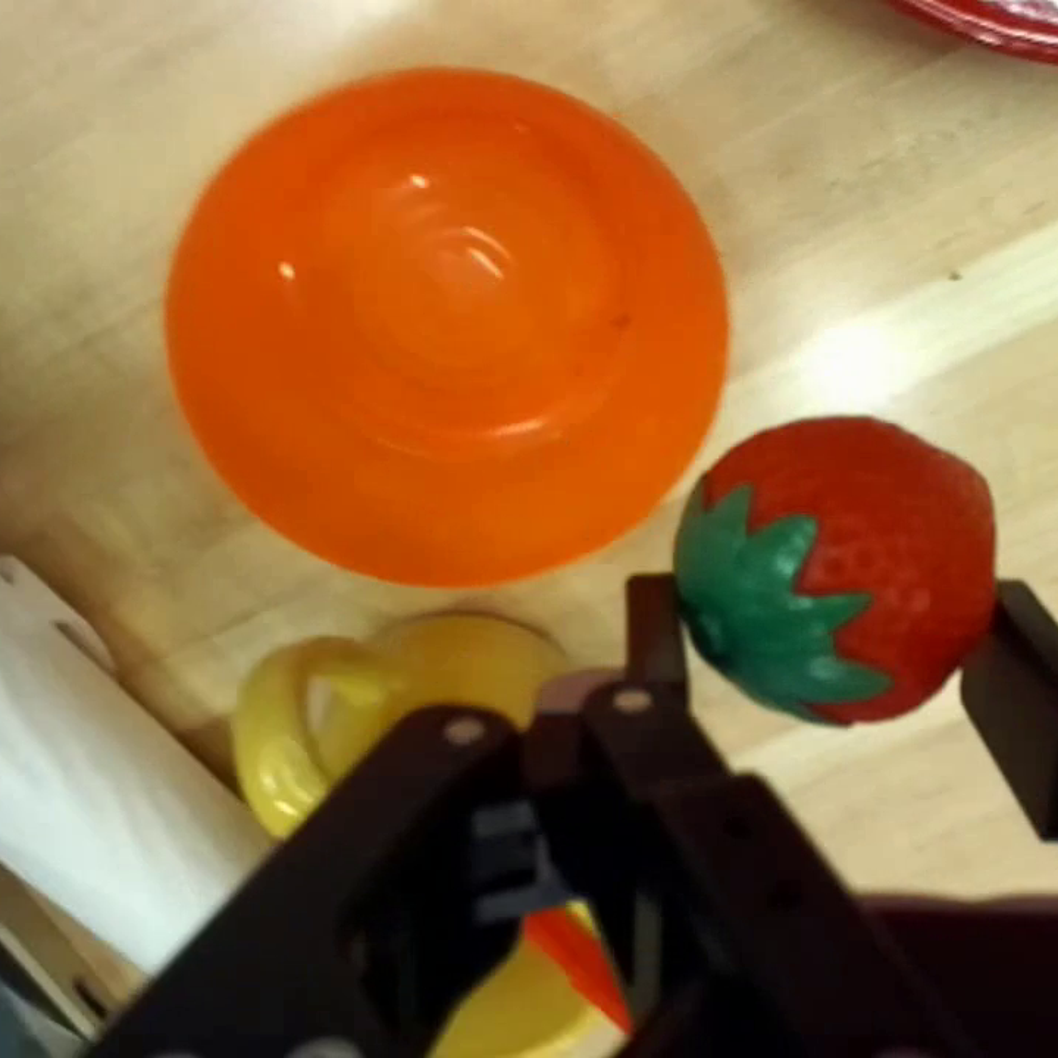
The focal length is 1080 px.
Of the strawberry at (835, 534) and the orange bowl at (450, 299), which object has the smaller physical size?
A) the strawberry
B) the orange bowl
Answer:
A
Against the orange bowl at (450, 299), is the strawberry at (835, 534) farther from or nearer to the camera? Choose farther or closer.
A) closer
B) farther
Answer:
A
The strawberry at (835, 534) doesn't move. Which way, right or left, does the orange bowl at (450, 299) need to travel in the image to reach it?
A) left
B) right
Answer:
B
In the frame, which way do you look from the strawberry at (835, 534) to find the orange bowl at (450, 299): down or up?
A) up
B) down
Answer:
A
